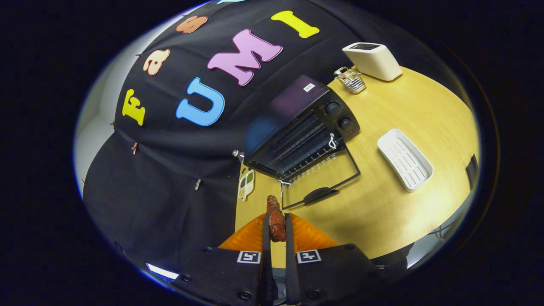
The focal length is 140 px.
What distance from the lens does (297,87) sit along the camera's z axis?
1.220 ft

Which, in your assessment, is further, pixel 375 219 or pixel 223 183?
pixel 223 183

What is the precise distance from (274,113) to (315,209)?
1.132ft

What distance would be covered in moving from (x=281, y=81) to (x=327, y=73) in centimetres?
27.5

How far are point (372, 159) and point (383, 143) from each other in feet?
0.195

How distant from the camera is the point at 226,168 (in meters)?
1.035

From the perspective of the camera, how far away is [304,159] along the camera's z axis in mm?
448

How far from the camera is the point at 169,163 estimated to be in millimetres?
871

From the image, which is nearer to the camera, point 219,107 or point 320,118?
point 320,118

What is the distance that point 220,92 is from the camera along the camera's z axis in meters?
0.689

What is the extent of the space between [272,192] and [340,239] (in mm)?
340

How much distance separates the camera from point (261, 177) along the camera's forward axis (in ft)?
2.175

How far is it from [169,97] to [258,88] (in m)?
0.599

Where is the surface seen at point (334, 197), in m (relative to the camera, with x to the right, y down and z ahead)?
(0.153, 0.117, 0.329)

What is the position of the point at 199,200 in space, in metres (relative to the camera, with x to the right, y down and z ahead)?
(-0.572, 0.359, 0.890)

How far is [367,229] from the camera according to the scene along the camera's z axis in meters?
0.217

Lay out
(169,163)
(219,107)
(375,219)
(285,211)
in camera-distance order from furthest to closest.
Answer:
1. (169,163)
2. (219,107)
3. (285,211)
4. (375,219)

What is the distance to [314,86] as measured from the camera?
0.297 m

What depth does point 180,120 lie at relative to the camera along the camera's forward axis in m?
0.751

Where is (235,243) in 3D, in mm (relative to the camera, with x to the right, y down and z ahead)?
(-29, 70, 79)

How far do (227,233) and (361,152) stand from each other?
0.942 meters

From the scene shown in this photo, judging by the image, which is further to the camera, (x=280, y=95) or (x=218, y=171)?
(x=218, y=171)

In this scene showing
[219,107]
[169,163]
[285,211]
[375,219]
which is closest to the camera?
[375,219]
